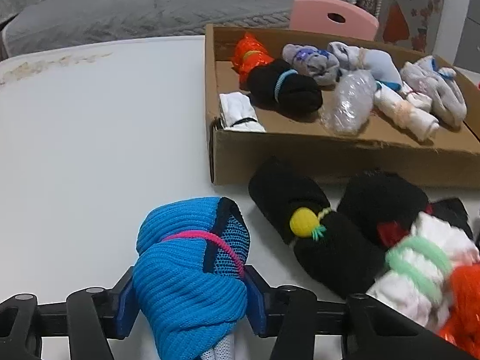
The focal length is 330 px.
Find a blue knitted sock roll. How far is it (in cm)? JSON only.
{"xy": [190, 275], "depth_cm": 11.6}
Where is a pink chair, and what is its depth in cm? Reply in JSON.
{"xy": [333, 17], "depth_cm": 76.3}
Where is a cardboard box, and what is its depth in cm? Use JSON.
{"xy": [369, 161], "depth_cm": 19.1}
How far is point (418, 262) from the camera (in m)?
0.119
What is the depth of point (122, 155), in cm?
25.4
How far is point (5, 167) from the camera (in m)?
0.251
